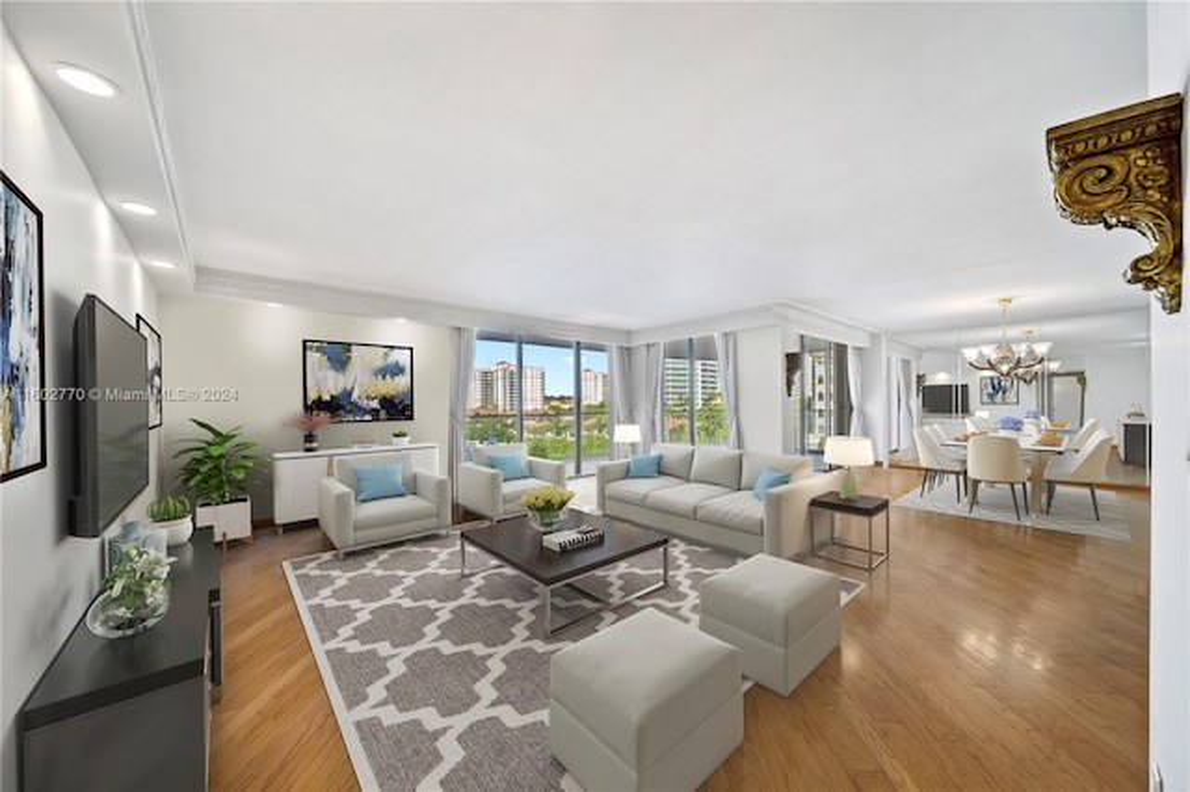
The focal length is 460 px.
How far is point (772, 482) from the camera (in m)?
3.992
